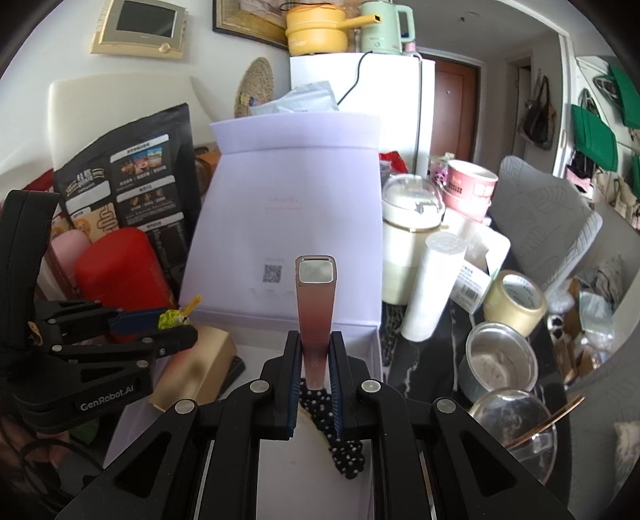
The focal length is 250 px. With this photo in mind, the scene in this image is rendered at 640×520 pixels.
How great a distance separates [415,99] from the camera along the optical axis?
0.628 meters

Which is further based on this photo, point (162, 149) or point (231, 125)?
point (231, 125)

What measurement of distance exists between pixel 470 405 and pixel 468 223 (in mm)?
242

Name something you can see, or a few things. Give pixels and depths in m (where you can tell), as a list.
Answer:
- glass bowl (516, 424)
- white roll (433, 280): 0.226 m
- cream cooker (409, 223): 0.250 m
- pink rectangular tube (315, 303): 0.087 m
- metal tin (498, 360): 0.226 m
- tape roll (516, 301)

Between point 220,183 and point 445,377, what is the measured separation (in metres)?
0.370

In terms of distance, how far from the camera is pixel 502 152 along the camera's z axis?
2008 mm

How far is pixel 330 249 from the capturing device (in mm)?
253

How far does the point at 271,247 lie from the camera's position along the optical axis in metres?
0.260

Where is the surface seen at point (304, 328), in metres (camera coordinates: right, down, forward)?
(-0.004, 0.023, 0.098)

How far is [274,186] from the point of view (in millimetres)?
284

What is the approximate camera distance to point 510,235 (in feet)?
1.614

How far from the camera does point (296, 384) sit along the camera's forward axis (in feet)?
0.284

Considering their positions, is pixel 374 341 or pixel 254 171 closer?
pixel 374 341

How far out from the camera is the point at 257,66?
381 mm

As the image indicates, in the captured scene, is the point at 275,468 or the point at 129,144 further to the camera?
the point at 129,144

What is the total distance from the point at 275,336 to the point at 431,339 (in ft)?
0.633

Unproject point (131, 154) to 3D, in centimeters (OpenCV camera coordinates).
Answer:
(-22.7, -14.6, 21.6)

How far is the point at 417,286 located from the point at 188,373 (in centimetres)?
24.1
